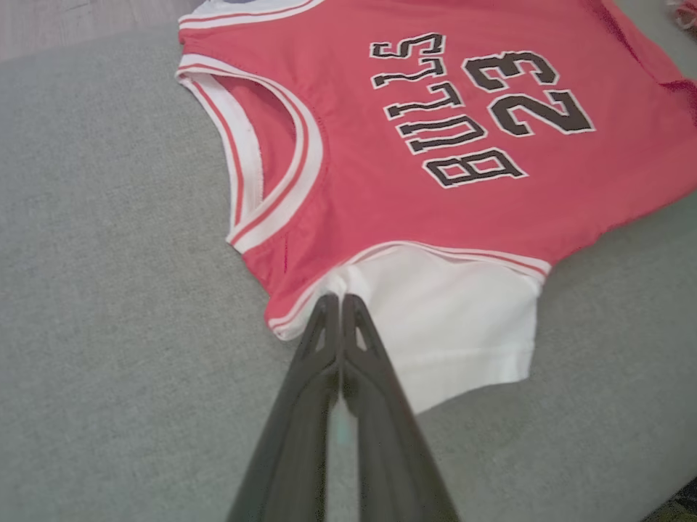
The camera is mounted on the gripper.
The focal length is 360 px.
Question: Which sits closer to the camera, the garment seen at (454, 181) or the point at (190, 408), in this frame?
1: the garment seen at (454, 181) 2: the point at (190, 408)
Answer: 2

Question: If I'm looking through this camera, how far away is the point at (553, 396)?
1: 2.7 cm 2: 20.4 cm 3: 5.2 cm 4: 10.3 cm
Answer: 2

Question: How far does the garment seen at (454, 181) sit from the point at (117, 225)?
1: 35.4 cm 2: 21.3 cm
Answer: 2

